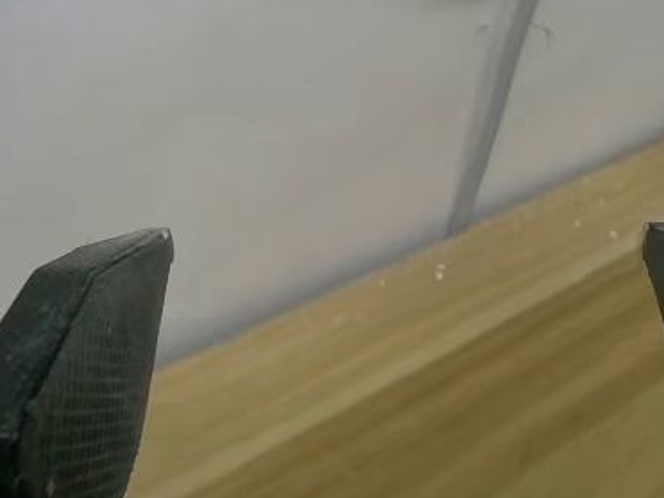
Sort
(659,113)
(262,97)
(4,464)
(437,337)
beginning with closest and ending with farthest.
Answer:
(4,464)
(262,97)
(437,337)
(659,113)

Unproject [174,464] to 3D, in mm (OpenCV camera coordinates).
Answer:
(-59, 81, 276)

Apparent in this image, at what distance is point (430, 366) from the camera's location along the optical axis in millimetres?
305

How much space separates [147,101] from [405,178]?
134 millimetres

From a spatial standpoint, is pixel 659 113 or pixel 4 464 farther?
pixel 659 113

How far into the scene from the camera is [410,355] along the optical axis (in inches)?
12.14

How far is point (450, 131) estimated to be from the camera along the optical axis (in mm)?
318

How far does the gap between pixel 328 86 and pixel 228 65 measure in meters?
0.044

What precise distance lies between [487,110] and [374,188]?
0.211 ft

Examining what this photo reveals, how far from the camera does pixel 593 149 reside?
399 mm

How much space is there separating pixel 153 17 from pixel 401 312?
0.569 feet

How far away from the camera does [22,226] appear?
234 mm

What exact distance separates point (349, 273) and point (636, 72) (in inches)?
7.43

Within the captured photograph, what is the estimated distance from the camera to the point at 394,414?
289 millimetres

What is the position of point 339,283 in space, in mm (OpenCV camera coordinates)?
(4, 17, 352)

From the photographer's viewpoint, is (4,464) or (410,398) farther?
(410,398)

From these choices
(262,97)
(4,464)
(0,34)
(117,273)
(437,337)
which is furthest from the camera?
(437,337)

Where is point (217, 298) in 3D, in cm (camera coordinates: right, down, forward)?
(-4.9, 2.1, 31.0)

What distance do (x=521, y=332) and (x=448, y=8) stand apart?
144mm

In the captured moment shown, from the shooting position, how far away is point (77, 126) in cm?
22.0

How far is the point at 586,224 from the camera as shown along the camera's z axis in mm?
366

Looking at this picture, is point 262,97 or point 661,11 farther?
point 661,11

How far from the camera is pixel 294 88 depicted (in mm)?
254
